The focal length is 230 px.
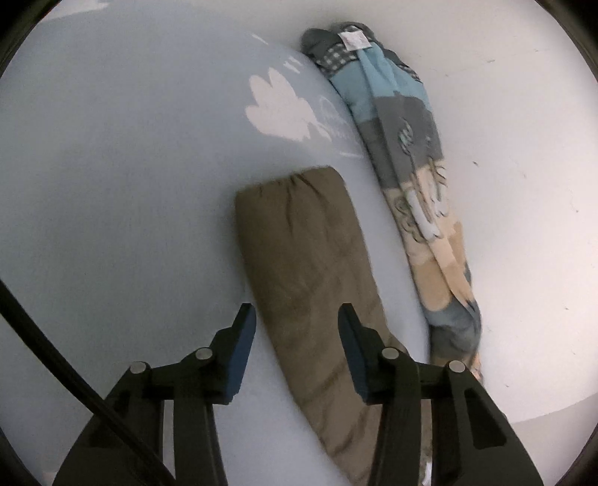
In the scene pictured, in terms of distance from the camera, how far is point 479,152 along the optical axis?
1.937 ft

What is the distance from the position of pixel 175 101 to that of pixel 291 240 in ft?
0.408

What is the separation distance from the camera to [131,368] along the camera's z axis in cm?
5.8

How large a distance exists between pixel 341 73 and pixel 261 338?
426 millimetres

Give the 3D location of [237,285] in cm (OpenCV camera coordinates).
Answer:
(-3.4, 2.0, 12.9)

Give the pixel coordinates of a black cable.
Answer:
(56,355)

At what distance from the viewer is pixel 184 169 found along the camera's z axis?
0.116 metres

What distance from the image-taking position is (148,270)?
0.302 feet

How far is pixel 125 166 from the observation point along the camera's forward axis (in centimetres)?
8.8

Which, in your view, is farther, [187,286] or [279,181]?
[279,181]

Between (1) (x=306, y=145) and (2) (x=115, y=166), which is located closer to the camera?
(2) (x=115, y=166)

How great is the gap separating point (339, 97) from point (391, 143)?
133mm

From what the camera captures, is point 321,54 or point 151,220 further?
point 321,54

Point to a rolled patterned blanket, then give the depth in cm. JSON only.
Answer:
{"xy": [411, 168], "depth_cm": 34.3}

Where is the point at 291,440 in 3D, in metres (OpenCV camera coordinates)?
(-0.004, 0.138, 0.123)

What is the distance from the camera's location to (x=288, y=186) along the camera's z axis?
0.143m

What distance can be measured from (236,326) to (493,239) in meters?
0.969

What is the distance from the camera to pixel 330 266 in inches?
6.06

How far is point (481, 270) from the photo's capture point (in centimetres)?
70.6

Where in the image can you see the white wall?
[523,150]
